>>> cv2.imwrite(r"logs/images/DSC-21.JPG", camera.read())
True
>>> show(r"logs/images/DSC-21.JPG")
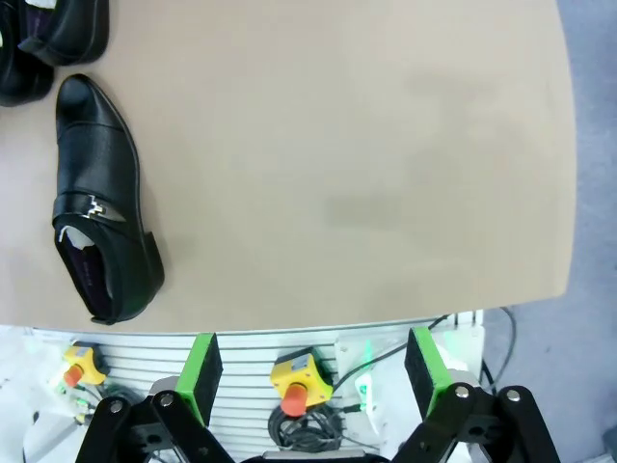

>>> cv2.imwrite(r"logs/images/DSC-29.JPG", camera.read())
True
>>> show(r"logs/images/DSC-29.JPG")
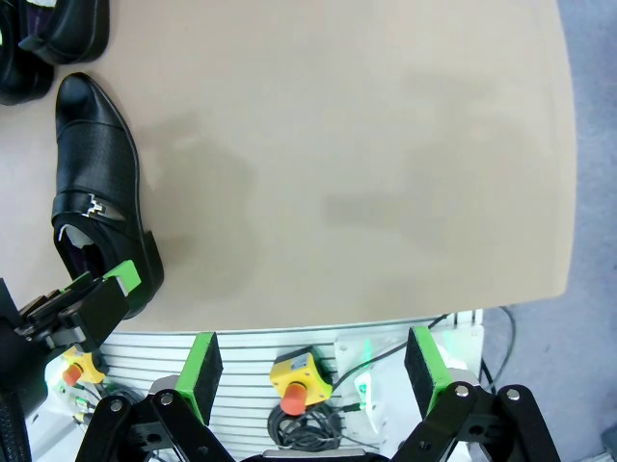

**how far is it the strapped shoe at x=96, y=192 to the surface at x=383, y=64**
Looks like 293 millimeters.

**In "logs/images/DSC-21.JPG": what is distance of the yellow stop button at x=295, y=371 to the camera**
Depth: 511 millimeters.

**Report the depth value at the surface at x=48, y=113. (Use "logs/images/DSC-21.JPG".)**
Somewhere near 336 millimeters.

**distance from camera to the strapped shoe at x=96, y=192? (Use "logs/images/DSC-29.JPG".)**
About 293 millimeters from the camera.

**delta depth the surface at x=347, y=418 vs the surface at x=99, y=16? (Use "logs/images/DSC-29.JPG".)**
312 millimeters, approximately.

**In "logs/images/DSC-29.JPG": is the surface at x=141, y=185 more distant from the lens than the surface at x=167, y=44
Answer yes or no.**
Yes.

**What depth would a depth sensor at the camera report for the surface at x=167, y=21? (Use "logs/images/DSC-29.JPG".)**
That's 287 millimeters.

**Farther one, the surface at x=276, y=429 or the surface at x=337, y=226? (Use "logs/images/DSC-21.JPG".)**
My answer is the surface at x=276, y=429.

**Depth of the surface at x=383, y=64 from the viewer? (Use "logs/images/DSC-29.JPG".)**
281 millimeters, roughly.

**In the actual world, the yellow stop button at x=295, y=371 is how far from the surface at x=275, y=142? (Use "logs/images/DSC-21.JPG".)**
Roughly 352 millimeters.

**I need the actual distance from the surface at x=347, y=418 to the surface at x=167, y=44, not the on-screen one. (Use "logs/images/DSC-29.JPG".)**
It comes to 637 millimeters.

